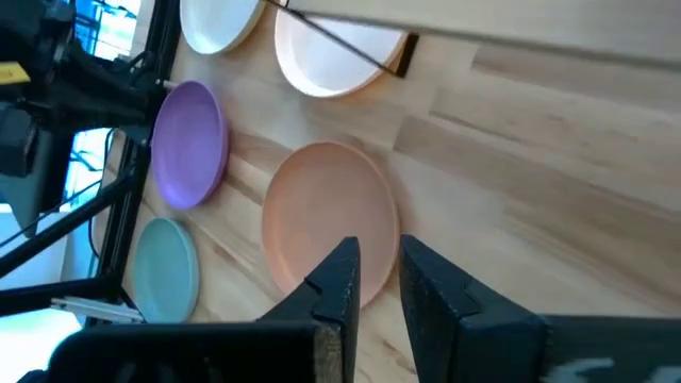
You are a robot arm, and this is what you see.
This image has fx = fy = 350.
Along the tool axis, the tan plate at (330,201) sits beyond the tool tip by 27 centimeters.
With respect to the gripper tips, the lateral displacement of the tan plate at (330,201) is 3 centimeters to the left.
